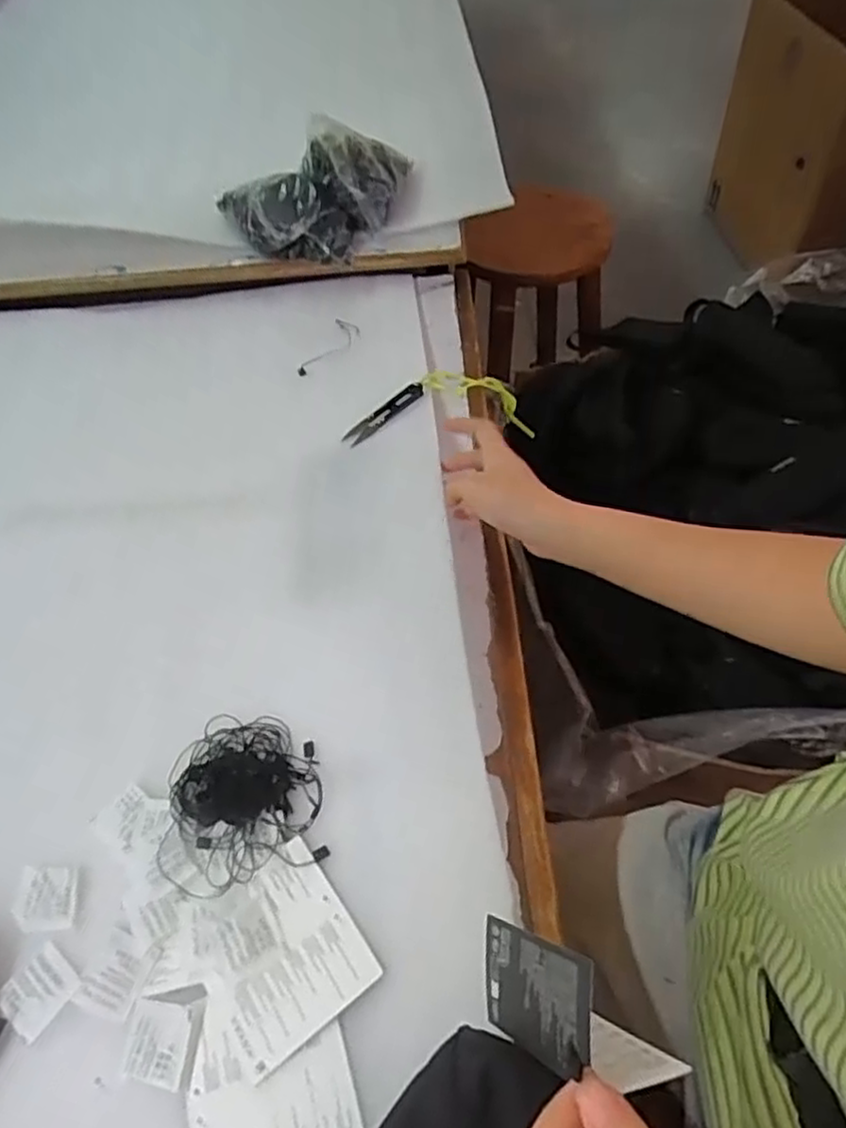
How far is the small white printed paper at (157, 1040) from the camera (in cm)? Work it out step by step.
Endpoints: (170, 1001), (150, 1086)
Actual size: about 4.9 cm
Apparent size = sqrt((170 - 150)^2 + (1086 - 1001)^2) = 87 px
Focal length: about 700 px
Depth = focal length * actual size / apparent size = 700 * 4.9 / 87 = 39.4 cm
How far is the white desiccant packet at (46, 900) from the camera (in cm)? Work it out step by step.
Endpoints: (13, 901), (78, 901)
Actual size: about 4.1 cm
Apparent size = 78 - 13 = 65 px
Depth = focal length * actual size / apparent size = 700 * 4.1 / 65 = 44.2 cm
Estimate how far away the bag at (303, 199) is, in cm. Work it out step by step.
Endpoints: (255, 251), (384, 142)
Actual size: about 19.0 cm
Apparent size = sqrt((384 - 255)^2 + (251 - 142)^2) = 169 px
Depth = focal length * actual size / apparent size = 700 * 19.0 / 169 = 78.7 cm
